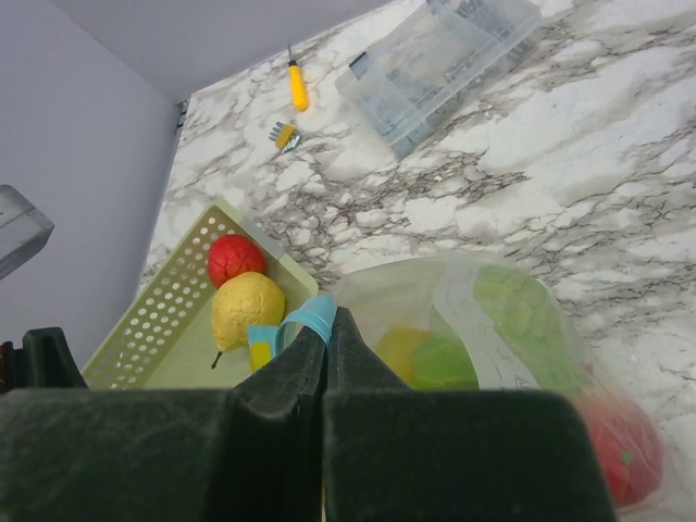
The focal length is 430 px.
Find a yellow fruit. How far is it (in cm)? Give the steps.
Location: (250, 299)
Edge pixels: (213, 329), (277, 286)
Size in pixels = √((277 − 213)² + (329 − 286)²) = 77 px
True size ≈ 7.8 cm
Depth = focal length × true size / size in pixels = 430 × 7.8 / 77 = 43.6 cm
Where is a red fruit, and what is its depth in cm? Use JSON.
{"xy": [233, 256], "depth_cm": 47.0}
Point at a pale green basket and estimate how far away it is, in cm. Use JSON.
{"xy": [160, 347], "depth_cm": 53.4}
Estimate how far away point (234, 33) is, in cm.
66.9
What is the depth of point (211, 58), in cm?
71.7
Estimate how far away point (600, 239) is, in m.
0.351
